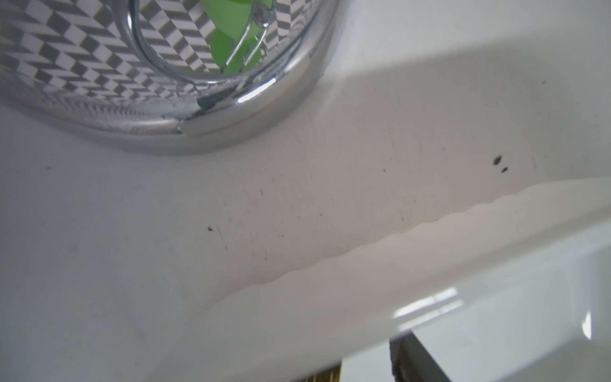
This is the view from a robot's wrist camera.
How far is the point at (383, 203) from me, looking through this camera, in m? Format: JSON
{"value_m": 0.109}
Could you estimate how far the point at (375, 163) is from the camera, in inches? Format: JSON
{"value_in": 4.2}
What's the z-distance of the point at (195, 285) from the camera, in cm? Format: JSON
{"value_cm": 9.7}
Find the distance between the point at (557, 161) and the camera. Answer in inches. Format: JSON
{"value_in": 4.9}
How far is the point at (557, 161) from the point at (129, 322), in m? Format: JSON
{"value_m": 0.236}
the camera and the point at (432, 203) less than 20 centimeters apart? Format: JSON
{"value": true}
